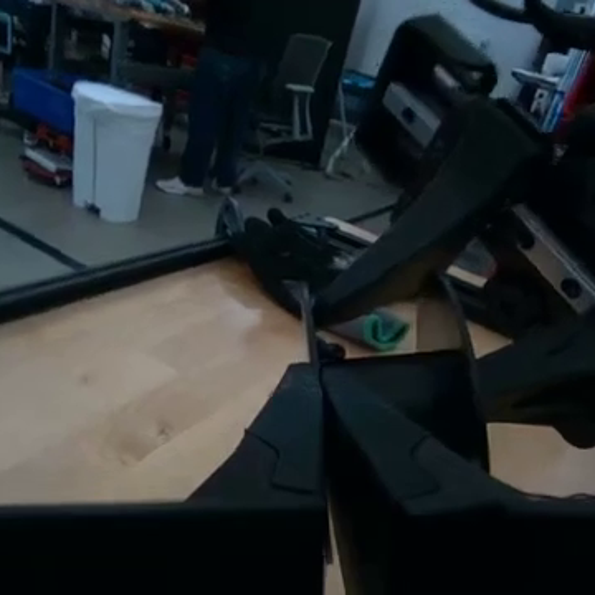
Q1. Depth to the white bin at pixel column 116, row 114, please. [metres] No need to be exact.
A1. 2.44

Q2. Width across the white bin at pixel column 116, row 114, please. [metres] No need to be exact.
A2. 0.35

